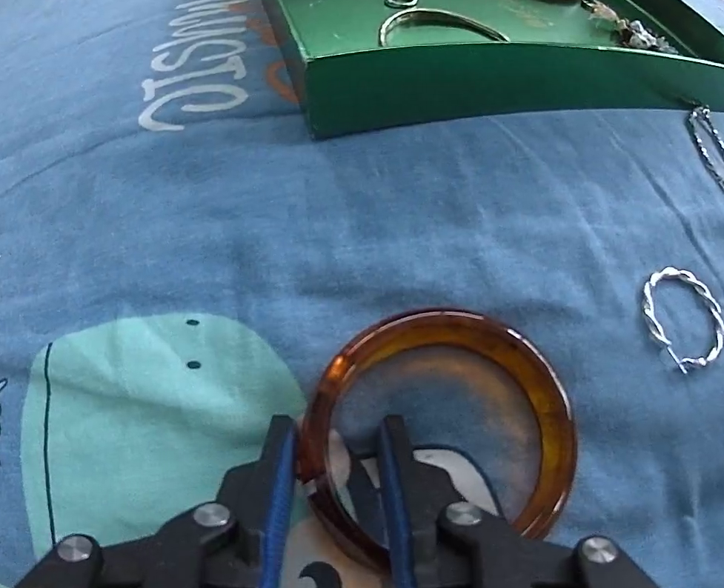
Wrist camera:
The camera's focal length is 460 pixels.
Seen from the camera, pixel <391, 211> lies at a depth of 14.9 cm.
The distance from the camera to pixel <666, 202> comes out to 15.7 cm.
With pixel <499, 452> set to zero depth, pixel <348, 98> sits at 3.4 cm.
Comparing pixel <347, 174> with pixel <308, 49>, the nearer to the camera is pixel <347, 174>.
The vector from pixel <347, 174> to pixel <137, 555> has a length of 13.2 cm.
As the crow flies, pixel <391, 211> to pixel <308, 49> is 10.7 cm.
Pixel <137, 555> appears at a camera distance of 6.4 cm.
